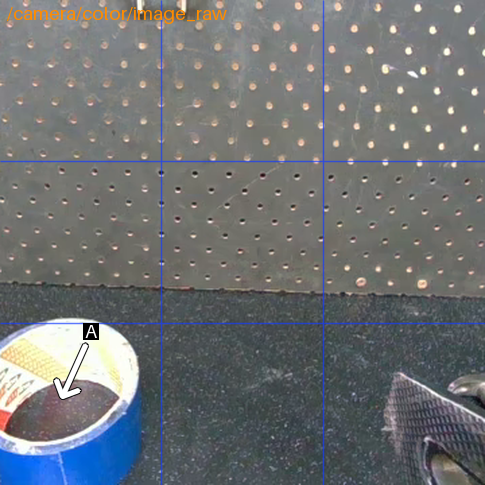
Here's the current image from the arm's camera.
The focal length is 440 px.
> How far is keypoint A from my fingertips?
21.0cm.
